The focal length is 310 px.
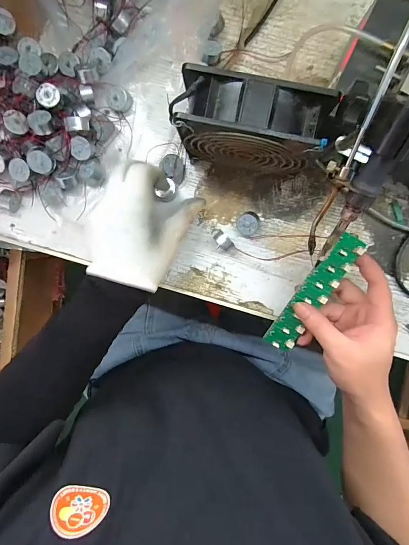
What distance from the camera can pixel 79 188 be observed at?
352 mm

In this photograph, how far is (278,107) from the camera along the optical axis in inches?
9.06

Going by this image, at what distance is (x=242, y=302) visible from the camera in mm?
359

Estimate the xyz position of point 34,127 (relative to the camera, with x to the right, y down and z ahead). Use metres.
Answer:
(-0.174, -0.149, 0.314)

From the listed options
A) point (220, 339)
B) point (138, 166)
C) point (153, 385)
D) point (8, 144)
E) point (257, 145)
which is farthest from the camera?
point (220, 339)

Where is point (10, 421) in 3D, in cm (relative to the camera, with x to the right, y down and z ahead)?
(-18.2, 14.0, 28.8)

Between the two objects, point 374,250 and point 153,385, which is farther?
point 153,385

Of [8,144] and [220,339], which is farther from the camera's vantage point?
[220,339]

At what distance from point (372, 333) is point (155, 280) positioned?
0.700 ft

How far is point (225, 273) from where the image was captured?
14.10 inches

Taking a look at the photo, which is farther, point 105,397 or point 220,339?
point 220,339

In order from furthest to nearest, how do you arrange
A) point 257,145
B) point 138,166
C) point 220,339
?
point 220,339 > point 138,166 > point 257,145

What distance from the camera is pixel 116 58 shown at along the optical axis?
323 mm

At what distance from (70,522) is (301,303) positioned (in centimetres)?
25.4

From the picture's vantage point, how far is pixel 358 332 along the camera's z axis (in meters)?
0.295

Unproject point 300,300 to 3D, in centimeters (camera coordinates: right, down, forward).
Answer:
(10.0, 2.9, 31.8)

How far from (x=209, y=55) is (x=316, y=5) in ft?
0.410

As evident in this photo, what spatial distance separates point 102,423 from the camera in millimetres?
308

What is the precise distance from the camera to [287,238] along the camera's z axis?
35.0 cm

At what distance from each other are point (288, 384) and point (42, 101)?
1.575ft

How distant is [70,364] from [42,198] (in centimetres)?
18.4

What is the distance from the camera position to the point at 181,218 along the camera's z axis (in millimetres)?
309

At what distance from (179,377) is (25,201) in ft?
0.952
